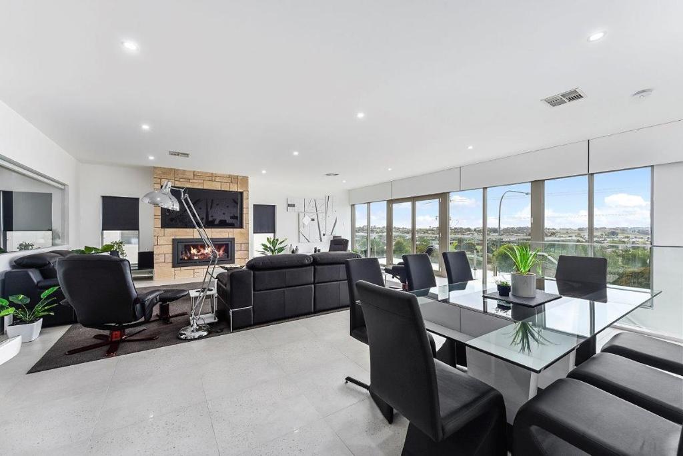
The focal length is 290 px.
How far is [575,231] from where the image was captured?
4.72 meters

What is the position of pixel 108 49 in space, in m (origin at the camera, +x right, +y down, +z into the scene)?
(-1.77, -1.35, 2.21)

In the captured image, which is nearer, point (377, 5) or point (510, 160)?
point (377, 5)

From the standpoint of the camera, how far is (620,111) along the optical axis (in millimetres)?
3305

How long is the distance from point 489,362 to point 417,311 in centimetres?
101

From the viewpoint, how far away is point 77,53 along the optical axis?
2.26 meters

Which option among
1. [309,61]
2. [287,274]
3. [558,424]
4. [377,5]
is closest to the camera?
[558,424]

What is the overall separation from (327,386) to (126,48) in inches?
117

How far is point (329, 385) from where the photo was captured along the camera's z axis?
224 cm

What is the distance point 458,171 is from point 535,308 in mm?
4885

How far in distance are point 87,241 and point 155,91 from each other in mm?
5345

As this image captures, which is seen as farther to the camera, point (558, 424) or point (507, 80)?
point (507, 80)

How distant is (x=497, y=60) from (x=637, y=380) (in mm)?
2270

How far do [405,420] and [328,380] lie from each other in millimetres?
685

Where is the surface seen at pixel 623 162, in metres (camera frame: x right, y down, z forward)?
(3.97, -0.92, 4.07)

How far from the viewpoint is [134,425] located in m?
1.79

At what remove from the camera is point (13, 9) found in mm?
1790

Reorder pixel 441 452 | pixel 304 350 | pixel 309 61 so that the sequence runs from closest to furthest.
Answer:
pixel 441 452
pixel 309 61
pixel 304 350

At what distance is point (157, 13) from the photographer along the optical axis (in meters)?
1.82

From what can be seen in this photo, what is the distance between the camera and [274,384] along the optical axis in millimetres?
2258

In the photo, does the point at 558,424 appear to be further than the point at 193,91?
No

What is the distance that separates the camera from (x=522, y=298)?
230cm

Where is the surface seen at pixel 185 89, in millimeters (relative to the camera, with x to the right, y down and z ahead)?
(-1529, -1355, 2846)
